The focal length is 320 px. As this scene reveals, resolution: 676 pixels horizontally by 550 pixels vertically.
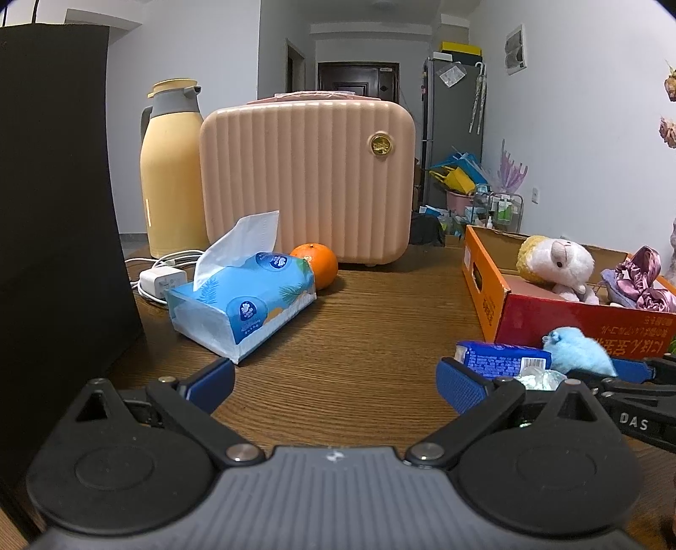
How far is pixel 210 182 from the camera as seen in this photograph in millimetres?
416

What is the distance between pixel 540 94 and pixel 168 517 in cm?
215.5

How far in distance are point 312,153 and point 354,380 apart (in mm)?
286

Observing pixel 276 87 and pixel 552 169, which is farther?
pixel 276 87

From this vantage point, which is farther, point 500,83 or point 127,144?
point 127,144

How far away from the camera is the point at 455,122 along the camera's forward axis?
253.2 centimetres

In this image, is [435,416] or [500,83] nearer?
[435,416]

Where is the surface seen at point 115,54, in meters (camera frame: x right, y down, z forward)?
(-2.356, -2.440, 2.061)

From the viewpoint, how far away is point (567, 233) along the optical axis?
124.4cm

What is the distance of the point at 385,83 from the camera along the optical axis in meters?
3.922

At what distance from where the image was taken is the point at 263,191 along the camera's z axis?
0.416 metres

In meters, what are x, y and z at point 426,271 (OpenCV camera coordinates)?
(0.134, -0.016, 0.459)

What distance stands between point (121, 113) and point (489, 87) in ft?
11.876

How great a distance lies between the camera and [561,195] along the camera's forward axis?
50.91 inches

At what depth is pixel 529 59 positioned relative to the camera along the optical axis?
135.9 cm

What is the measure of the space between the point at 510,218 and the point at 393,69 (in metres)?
3.403

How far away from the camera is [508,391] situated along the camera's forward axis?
8.3 centimetres
